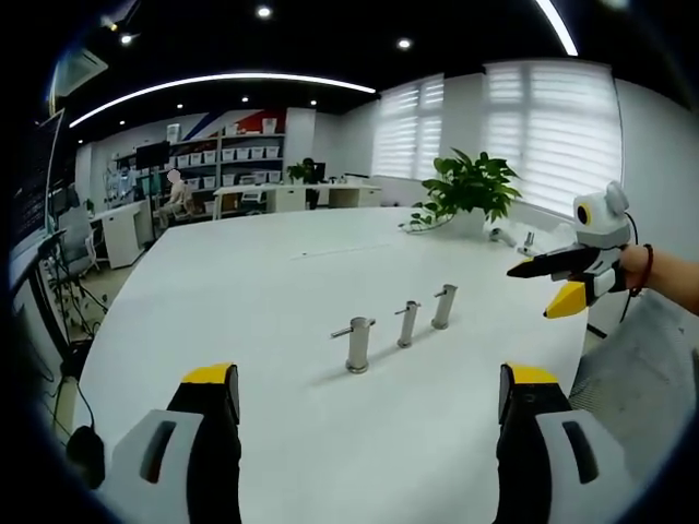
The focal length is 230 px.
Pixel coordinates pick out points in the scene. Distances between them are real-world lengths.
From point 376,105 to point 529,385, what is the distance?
5.187 metres

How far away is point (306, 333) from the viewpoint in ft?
0.962

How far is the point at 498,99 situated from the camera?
1.889m

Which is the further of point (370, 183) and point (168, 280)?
point (370, 183)

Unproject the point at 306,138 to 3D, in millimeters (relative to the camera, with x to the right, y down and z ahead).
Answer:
(-1444, -3149, 4904)

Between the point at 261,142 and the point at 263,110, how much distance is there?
2.977 feet

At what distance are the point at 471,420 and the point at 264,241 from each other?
2.150 feet

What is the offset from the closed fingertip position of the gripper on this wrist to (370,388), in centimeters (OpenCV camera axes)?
(0.2, 6.9, 10.4)

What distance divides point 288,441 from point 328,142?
20.224ft

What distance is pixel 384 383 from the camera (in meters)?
0.225

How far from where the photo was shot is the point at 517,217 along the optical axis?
6.715 ft

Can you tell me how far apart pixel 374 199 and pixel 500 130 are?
6.997 feet

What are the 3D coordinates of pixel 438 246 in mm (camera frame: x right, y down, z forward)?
(235, -66, 717)

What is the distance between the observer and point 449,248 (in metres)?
0.708

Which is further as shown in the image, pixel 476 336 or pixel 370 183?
pixel 370 183

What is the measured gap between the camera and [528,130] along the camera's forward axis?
5.633 feet

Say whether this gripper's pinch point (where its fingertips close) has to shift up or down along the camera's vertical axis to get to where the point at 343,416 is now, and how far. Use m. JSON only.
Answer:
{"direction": "down", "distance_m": 0.082}

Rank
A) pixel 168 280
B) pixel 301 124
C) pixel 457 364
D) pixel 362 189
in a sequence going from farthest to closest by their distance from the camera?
pixel 301 124 > pixel 362 189 > pixel 168 280 > pixel 457 364

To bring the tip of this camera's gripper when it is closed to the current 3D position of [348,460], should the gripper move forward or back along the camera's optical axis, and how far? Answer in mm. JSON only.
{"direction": "forward", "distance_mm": 25}

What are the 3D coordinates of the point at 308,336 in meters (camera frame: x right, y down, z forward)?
(-0.074, 0.092, 0.287)

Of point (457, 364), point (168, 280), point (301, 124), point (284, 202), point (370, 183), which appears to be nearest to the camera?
point (457, 364)

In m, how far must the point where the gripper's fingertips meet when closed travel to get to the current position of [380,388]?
0.126

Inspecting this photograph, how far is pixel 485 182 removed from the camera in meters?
0.757

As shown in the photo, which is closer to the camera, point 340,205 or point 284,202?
point 284,202

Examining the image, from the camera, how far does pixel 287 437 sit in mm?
154

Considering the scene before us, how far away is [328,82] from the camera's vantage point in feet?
10.201

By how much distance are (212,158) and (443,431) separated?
566.7 centimetres
